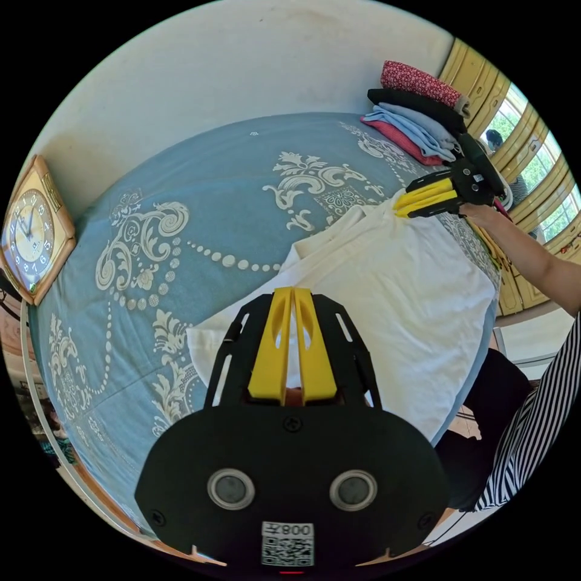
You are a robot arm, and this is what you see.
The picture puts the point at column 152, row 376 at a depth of 0.191 metres.
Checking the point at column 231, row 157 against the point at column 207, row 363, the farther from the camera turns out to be the point at column 231, row 157.
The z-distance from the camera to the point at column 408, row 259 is 0.287 metres.
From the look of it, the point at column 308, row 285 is 0.249 metres from the camera.
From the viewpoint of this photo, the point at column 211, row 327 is 0.217 metres away.
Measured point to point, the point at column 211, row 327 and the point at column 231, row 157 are 0.402 metres apart.
